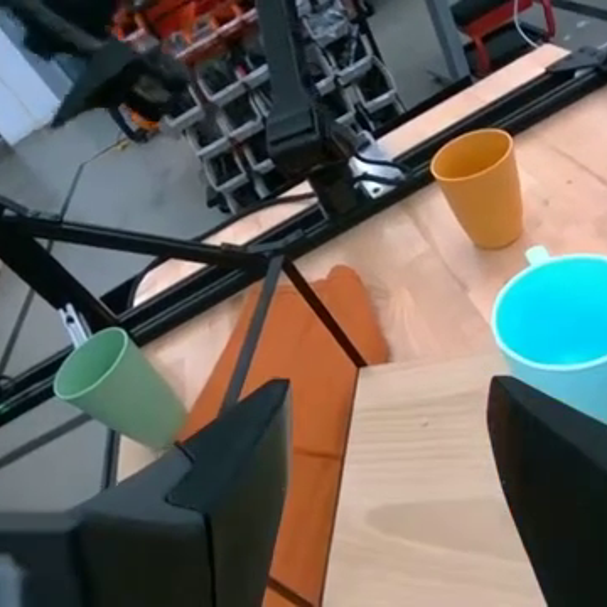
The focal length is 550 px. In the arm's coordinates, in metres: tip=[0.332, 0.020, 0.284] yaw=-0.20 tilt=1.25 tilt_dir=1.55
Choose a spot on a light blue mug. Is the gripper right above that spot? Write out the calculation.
Light blue mug: pixel (575, 306)
Spot straight below the gripper: below the image
Error right in the image ≈ 0.060 m
Error up in the image ≈ 0.190 m
Image right, in the arm's axes = (cos(yaw), sin(yaw)) = (cos(-0.20), sin(-0.20)) = (0.980, -0.199)
Image up, in the arm's axes = (-sin(yaw), cos(yaw)) = (0.199, 0.980)
Move = error right * image right + error up * image up = 0.060 * (0.980, -0.199) + 0.190 * (0.199, 0.980) = (0.097, 0.174) m
Target = tip + move = (0.332, 0.020) + (0.097, 0.174) = (0.429, 0.194) m
Distance to move = sqrt(0.097^2 + 0.174^2) = 0.199 m
Lined up (within 0.02 m)? 0.199 >= 0.02, so no
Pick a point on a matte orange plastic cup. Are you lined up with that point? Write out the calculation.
Matte orange plastic cup: pixel (474, 186)
Spot straight below the gripper: below the image
Error right in the image ≈ 0.027 m
Error up in the image ≈ 0.384 m
Image right, in the arm's axes = (cos(yaw), sin(yaw)) = (cos(-0.20), sin(-0.20)) = (0.980, -0.199)
Image up, in the arm's axes = (-sin(yaw), cos(yaw)) = (0.199, 0.980)
Move = error right * image right + error up * image up = 0.027 * (0.980, -0.199) + 0.384 * (0.199, 0.980) = (0.103, 0.371) m
Target = tip + move = (0.332, 0.020) + (0.103, 0.371) = (0.435, 0.391) m
Distance to move = sqrt(0.103^2 + 0.371^2) = 0.385 m
Lined up (within 0.02 m)? 0.385 >= 0.02, so no
